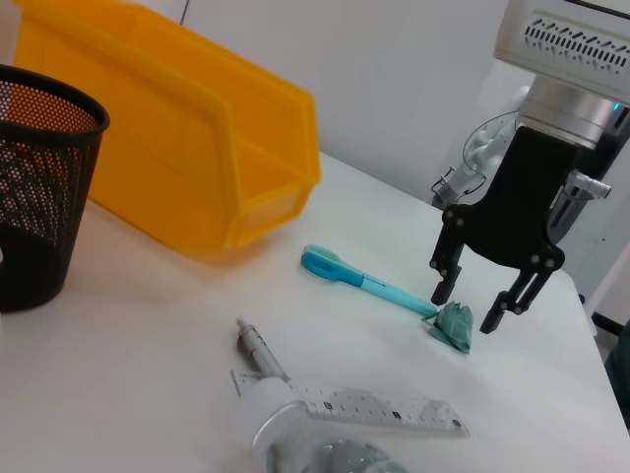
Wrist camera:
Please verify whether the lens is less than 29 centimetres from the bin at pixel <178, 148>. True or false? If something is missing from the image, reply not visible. false
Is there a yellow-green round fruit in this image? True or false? false
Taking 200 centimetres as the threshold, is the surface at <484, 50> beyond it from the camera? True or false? false
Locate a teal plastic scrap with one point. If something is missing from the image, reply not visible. <455, 326>
